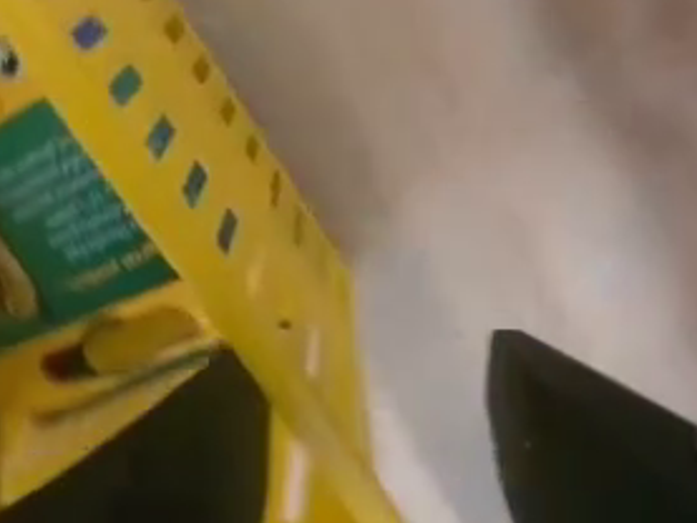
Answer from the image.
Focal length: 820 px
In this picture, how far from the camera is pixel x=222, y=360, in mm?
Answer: Approx. 94 millimetres.
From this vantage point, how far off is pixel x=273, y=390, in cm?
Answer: Approx. 9.3 centimetres.
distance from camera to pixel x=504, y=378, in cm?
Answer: Approx. 10.1 centimetres.
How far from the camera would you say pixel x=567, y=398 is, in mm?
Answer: Approx. 85 millimetres.
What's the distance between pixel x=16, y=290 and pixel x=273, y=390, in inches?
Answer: Approx. 2.2 inches.
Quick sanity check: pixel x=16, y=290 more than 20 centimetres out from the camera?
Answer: No.
